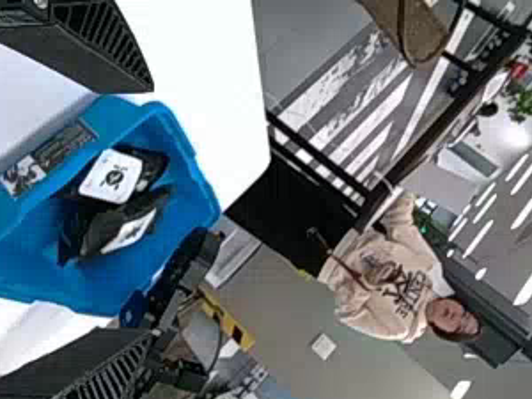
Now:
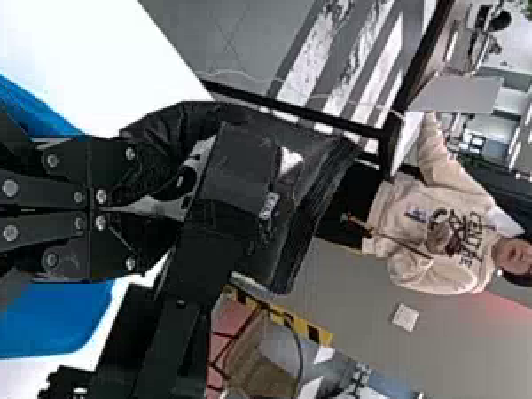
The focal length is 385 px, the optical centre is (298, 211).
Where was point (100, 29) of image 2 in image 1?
[228, 95]
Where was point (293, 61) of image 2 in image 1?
[309, 86]
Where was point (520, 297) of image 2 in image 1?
[422, 358]
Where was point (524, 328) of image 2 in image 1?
[417, 386]
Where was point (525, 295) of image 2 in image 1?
[427, 358]
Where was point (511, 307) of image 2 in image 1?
[414, 365]
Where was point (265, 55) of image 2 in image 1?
[287, 74]
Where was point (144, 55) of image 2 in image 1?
[243, 113]
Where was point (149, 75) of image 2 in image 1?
[239, 126]
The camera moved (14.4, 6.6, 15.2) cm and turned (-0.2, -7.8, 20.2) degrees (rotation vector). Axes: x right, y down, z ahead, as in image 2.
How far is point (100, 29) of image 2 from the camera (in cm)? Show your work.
In image 1: (228, 95)
Lens distortion: small
Corrected for the turn = (228, 95) rotated by (0.2, 7.8, -20.2) degrees = (245, 118)
Parallax in x = 245 - 100 = 145 px
Pixels from centre = 245 - 298 = -53 px
Depth = (focal length × move right - pixels from centre × move ahead) / parallax = (385 × 14.4 - (-53) × 15.2) / 145 = (5544 - (-805.6)) / 145 = 6349.6 / 145 = 43.8 cm
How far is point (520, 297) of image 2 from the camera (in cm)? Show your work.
In image 1: (422, 358)
Lens distortion: small
Corrected for the turn = (422, 358) rotated by (0.2, 7.8, -20.2) degrees = (529, 301)
Parallax in x = 529 - 520 = 9 px, too small to triangulate
Estimated depth ≈ 212.3 cm
